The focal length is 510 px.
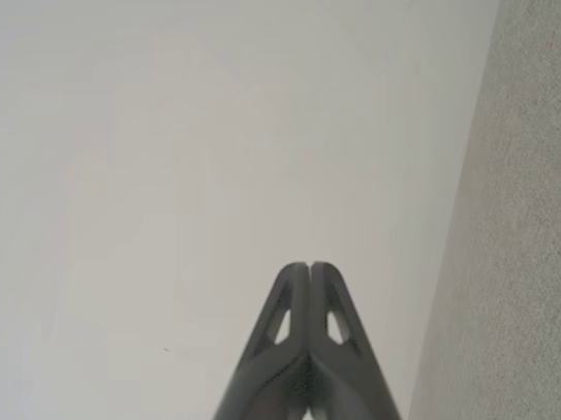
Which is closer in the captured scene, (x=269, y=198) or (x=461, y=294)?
(x=461, y=294)

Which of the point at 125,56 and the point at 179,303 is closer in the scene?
the point at 125,56

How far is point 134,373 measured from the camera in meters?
0.82

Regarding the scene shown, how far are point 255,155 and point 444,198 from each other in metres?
0.25

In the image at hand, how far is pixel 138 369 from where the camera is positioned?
2.683ft

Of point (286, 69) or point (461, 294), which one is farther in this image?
point (286, 69)

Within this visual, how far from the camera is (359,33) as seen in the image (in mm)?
540

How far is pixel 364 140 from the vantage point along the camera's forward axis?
608 millimetres

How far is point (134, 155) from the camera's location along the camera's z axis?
624 mm

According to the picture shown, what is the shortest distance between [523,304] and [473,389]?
103 millimetres

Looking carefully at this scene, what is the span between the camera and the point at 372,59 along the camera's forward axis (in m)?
0.56

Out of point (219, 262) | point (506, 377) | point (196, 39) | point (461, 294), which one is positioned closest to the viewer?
point (506, 377)

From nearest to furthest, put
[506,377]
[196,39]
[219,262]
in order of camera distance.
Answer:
[506,377] < [196,39] < [219,262]

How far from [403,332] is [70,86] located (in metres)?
0.57

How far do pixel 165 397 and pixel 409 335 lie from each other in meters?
0.41

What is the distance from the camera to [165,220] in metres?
0.67

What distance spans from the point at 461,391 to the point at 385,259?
345 millimetres

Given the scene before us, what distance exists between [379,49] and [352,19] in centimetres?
4.5

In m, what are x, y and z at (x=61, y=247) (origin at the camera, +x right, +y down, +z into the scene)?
(-0.292, 0.049, 0.697)

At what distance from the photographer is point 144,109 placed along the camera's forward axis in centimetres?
59.3

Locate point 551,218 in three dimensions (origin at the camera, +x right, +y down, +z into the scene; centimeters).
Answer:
(12.8, 0.4, 23.7)

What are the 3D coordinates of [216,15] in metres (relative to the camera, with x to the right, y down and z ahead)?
(-0.068, -0.205, 0.534)

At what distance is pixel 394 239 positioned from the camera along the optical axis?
2.251ft
